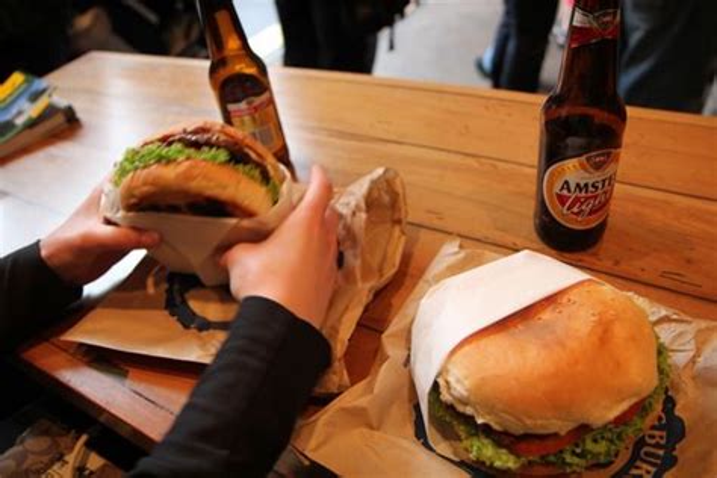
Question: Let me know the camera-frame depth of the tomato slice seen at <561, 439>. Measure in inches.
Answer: ~17.9 inches

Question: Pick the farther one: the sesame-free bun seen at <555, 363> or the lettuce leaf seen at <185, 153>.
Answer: the lettuce leaf

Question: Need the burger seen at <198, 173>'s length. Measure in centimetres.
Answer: ~11.2 centimetres

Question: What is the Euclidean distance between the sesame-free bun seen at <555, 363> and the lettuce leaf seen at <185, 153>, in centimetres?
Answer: ~27.0 centimetres

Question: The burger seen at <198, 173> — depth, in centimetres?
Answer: ~51.2 centimetres

